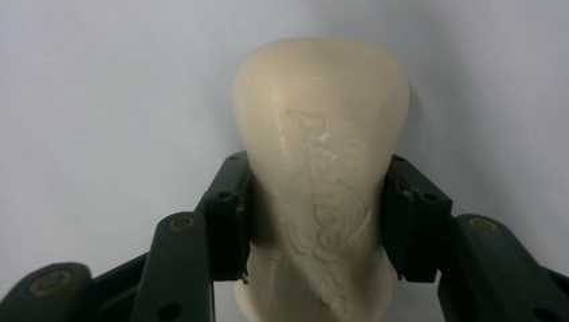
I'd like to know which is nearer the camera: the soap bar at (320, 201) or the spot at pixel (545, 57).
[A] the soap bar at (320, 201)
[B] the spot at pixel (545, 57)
A
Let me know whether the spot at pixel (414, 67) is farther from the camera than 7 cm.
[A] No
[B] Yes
B
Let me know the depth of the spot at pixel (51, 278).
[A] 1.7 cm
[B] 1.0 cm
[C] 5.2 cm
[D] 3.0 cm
C
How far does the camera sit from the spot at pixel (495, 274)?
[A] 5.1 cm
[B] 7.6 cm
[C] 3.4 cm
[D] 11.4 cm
A
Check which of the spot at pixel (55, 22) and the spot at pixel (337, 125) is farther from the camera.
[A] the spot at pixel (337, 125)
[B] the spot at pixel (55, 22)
B
